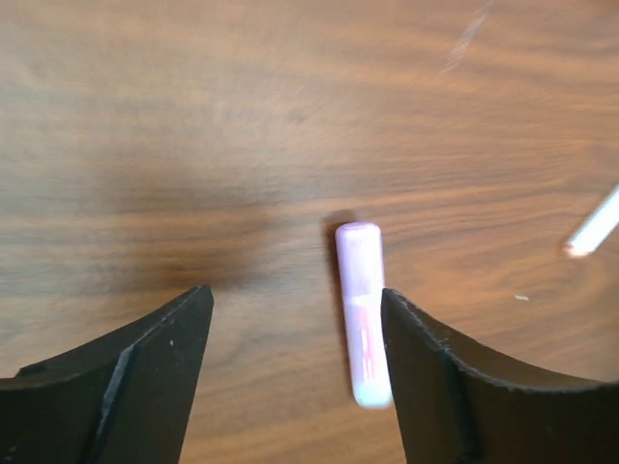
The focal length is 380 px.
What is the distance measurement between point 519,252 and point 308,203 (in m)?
0.177

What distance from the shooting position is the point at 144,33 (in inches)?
6.42

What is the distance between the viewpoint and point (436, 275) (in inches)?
9.97

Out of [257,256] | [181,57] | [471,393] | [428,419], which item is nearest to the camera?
[471,393]

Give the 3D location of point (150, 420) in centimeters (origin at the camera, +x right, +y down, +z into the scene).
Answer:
(-4.1, 4.6, 9.3)

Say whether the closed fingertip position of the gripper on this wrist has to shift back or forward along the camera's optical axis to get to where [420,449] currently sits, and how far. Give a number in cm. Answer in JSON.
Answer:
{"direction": "back", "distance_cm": 5.1}

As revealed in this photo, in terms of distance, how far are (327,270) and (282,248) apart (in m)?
0.031

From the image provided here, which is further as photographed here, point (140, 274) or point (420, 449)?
point (140, 274)

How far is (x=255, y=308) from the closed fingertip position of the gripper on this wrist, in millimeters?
65

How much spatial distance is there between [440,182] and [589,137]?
5.82 inches

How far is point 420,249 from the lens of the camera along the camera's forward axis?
244mm

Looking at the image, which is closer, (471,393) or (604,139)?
(471,393)

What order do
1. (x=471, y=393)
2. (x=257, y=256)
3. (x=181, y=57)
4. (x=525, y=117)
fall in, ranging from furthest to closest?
(x=525, y=117) > (x=257, y=256) > (x=181, y=57) > (x=471, y=393)

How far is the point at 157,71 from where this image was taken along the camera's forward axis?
16.7 cm

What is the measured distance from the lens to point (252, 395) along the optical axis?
0.215 m

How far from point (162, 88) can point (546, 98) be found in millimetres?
254

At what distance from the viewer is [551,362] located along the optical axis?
1.062ft

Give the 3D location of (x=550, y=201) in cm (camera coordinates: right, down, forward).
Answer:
(18.0, -2.6, 28.5)

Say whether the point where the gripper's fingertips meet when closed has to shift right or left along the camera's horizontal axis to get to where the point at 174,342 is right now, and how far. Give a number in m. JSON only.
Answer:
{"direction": "left", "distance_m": 0.033}

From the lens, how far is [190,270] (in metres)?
0.189

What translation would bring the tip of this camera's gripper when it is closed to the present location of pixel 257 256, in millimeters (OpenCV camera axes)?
(-23, -13, 53)

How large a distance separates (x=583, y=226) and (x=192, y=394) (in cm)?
32.2

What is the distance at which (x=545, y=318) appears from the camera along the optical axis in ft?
1.013

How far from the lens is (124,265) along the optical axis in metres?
0.176

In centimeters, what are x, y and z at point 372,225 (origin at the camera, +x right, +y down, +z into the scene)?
(3.2, -0.5, 20.9)

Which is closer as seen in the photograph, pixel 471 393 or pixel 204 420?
pixel 471 393

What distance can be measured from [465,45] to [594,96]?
0.132m
